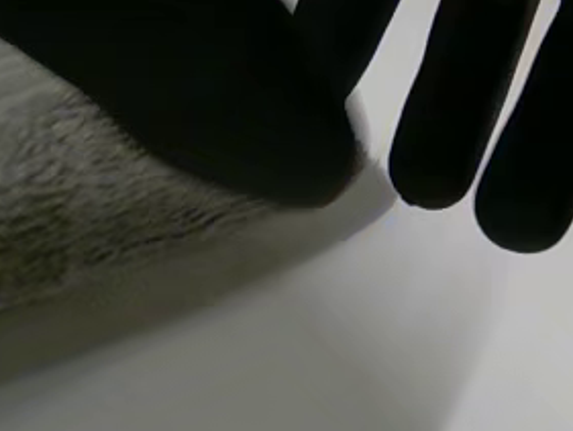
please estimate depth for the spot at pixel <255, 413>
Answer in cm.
19 cm
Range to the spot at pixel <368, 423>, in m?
0.21 m
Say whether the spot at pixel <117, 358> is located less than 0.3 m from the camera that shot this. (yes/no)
yes
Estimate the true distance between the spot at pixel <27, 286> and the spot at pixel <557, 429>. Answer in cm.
17 cm
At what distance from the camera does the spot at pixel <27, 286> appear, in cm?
18 cm
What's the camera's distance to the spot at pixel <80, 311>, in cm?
18 cm
